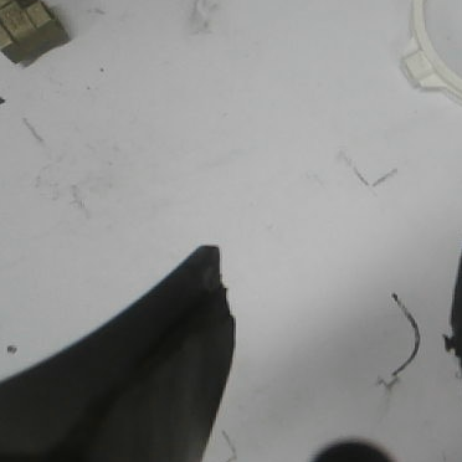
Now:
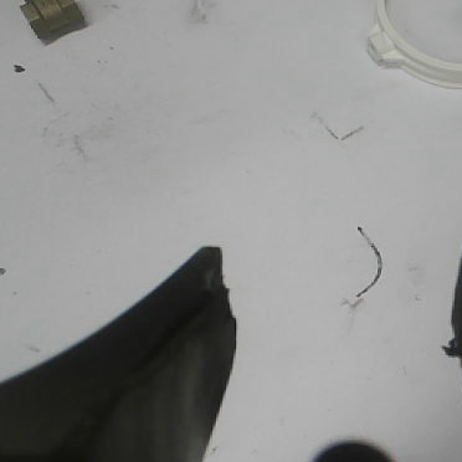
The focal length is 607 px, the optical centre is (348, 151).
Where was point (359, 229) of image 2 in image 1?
[394, 296]
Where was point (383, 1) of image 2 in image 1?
[418, 7]
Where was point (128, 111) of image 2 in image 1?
[129, 152]
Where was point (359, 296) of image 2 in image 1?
[395, 374]
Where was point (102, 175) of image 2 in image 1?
[108, 235]
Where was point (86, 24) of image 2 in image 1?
[68, 37]
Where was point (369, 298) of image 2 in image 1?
[406, 377]
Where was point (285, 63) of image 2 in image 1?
[304, 86]
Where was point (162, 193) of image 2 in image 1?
[176, 255]
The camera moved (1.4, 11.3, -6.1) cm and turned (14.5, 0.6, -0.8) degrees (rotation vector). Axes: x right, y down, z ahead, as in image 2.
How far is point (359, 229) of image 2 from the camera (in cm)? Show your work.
Same point in image 1: (394, 296)
Lens distortion: small
Corrected for the turn = (394, 296) rotated by (-14.5, -0.6, 0.8) degrees = (389, 473)
Shift in y = 473 - 229 = 244 px
Pixels from centre = 473 - 151 = 322 px
Depth = (focal length * move down - pixels from centre * move ahead) / shift = (607 * 11.3 - 322 * (-6.1)) / 244 = (6859.1 - (-1964.2)) / 244 = 8823.3 / 244 = 36.2 cm
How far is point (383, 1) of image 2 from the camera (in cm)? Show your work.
Same point in image 1: (418, 7)
Lens distortion: small
Corrected for the turn = (418, 7) rotated by (-14.5, -0.6, 0.8) degrees = (411, 164)
Shift in y = 164 - 1 = 163 px
Pixels from centre = 164 - 151 = 13 px
Depth = (focal length * move down - pixels from centre * move ahead) / shift = (607 * 11.3 - 13 * (-6.1)) / 163 = (6859.1 - (-79.3)) / 163 = 6938.4 / 163 = 42.6 cm
